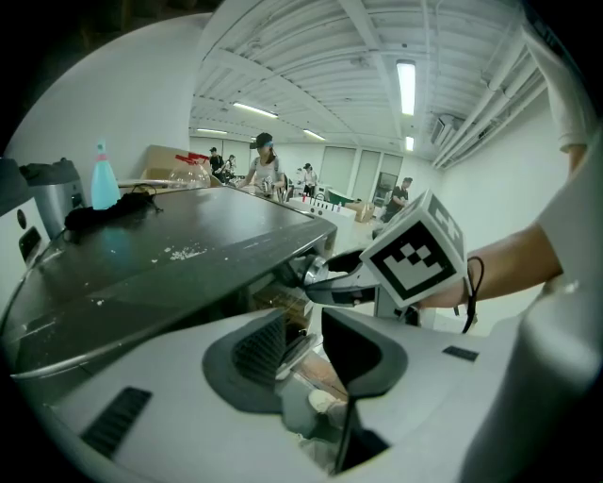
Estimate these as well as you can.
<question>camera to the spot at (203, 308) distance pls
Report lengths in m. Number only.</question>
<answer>0.09</answer>
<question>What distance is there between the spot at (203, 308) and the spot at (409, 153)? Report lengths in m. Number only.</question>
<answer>6.10</answer>
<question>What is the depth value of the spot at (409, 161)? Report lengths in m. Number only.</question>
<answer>3.93</answer>
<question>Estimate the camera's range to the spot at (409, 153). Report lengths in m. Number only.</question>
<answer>3.79</answer>
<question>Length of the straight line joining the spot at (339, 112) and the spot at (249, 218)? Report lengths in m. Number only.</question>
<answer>4.06</answer>
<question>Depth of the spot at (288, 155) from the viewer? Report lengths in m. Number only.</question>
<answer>5.77</answer>
